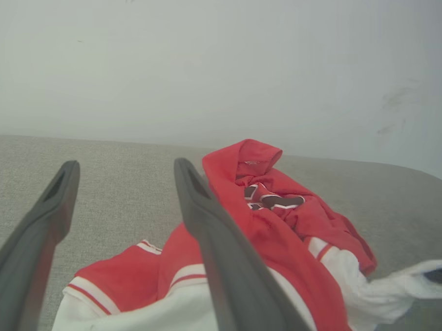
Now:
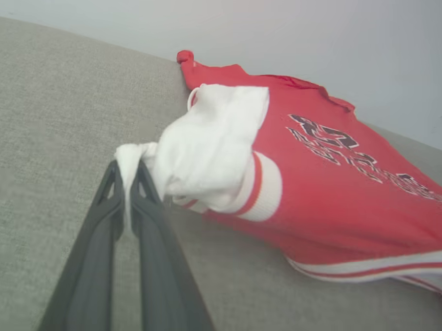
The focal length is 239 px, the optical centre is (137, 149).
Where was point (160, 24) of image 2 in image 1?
[108, 112]
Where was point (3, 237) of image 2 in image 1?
out of view
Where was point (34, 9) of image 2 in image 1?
[1, 119]
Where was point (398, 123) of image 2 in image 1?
[341, 146]
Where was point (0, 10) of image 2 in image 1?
out of view
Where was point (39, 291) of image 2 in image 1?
out of view
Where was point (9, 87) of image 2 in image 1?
out of view
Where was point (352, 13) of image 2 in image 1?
[259, 72]
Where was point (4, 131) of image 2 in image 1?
out of view
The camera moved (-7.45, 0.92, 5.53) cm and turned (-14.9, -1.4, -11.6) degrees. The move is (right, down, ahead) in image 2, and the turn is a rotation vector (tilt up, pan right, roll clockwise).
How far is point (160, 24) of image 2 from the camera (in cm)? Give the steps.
In image 1: (108, 112)
Lens distortion: small
With the camera's turn undone = (108, 112) rotated by (14.9, 1.4, 11.6) degrees = (127, 40)
Disparity in x = 127 - 160 = -33 px
Pixels from centre = 127 - 137 = -10 px
Depth = (focal length * move right - pixels from centre * move ahead) / disparity = (239 * (-7.45) - (-10) * 5.53) / (-33) = (-1780.55 - (-55.3)) / (-33) = -1725.25 / (-33) = 52.3 cm
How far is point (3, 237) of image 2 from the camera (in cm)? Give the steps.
In image 1: out of view, so can't triangulate
Depth by eye ~ 14.1 cm
